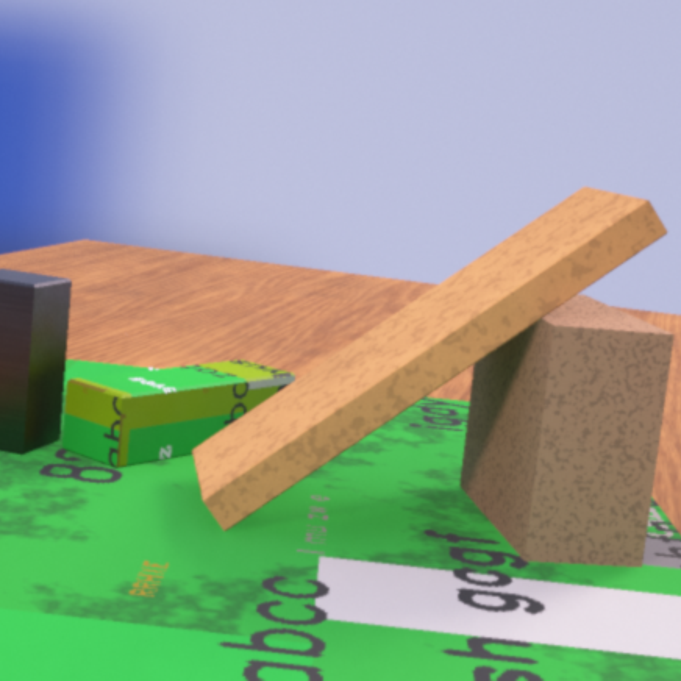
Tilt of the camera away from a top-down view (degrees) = 80
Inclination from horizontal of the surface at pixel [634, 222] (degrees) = 90
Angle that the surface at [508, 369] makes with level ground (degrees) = 90
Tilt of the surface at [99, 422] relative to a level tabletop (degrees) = 90
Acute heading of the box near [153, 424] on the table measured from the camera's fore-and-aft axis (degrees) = 38
